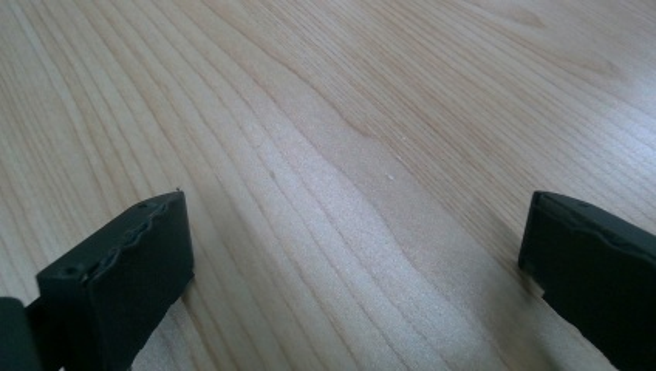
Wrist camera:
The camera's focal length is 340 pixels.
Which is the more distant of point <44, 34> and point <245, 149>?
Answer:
Point <44, 34>.
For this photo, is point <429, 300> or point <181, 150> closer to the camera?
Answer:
Point <429, 300>.
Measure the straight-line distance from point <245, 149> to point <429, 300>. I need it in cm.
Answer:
~7.3 centimeters.
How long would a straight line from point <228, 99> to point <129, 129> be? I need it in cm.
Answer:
~3.5 centimeters.
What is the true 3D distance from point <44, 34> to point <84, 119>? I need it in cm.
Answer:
~5.3 centimeters.
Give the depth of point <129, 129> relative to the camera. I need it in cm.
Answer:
~11.5 centimeters.
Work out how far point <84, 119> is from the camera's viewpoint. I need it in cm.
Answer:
~11.7 centimeters.
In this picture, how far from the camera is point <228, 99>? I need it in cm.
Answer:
~12.1 centimeters.
